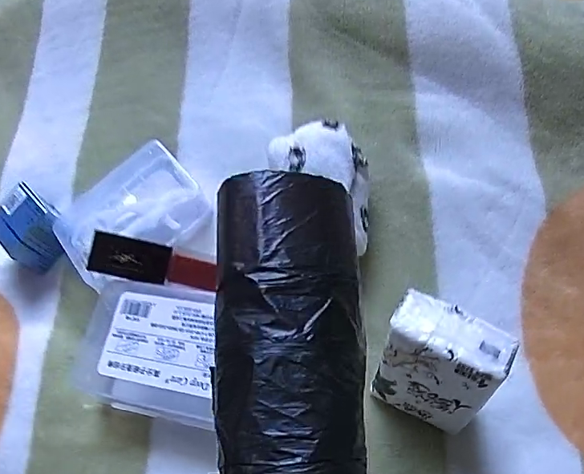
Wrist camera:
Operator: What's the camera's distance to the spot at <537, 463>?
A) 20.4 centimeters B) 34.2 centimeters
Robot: A)
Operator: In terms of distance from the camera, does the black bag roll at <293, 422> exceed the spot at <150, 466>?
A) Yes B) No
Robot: B)
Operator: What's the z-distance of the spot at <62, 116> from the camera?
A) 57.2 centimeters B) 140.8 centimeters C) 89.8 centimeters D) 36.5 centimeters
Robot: D)
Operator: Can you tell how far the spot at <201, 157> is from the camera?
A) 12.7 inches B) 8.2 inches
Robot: A)
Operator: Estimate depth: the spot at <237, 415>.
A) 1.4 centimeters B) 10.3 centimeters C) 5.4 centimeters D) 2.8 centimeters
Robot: B)
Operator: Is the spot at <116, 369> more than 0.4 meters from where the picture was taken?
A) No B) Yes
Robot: A)
